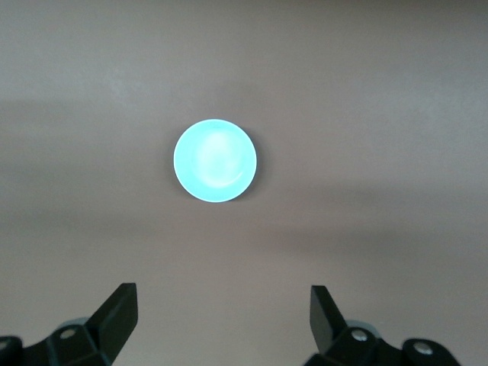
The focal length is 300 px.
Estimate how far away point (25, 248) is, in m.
0.51
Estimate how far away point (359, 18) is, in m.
0.43
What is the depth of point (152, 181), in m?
0.48
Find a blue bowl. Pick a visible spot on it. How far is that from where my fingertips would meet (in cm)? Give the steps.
Where the fingertips would meet: pixel (226, 291), depth ~ 16.4 cm
Blue bowl: pixel (216, 160), depth ~ 46.1 cm
Forward = object depth - fingertip depth = 46.1 - 16.4 = 29.7 cm
Right of the fingertips ~ -3.6 cm
Down from the fingertips ~ -9.7 cm
Straight-line distance = sqrt(forward**2 + right**2 + down**2) = sqrt(29.7**2 + (-3.6)**2 + (-9.7)**2) = 31.5 cm
